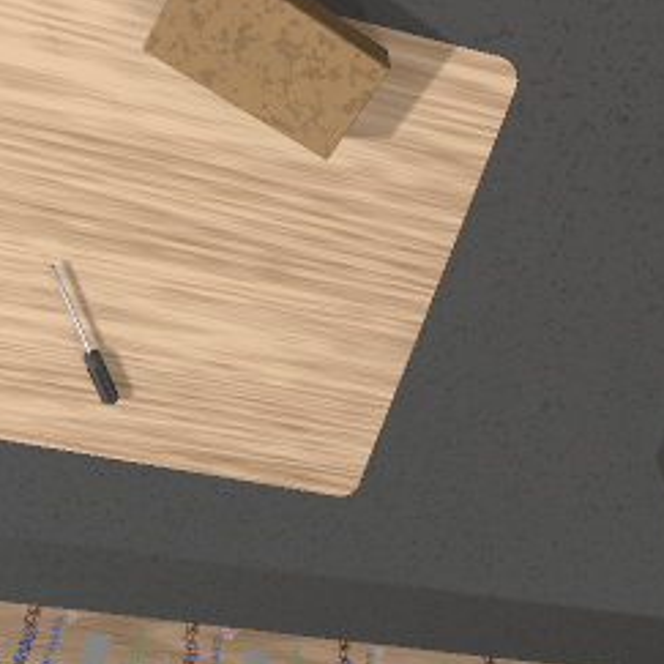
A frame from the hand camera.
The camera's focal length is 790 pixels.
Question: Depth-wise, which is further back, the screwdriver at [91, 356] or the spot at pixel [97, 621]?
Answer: spot at pixel [97, 621]

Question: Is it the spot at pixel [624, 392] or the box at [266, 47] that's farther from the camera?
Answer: spot at pixel [624, 392]

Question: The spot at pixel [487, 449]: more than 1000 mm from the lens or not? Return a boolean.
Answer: False

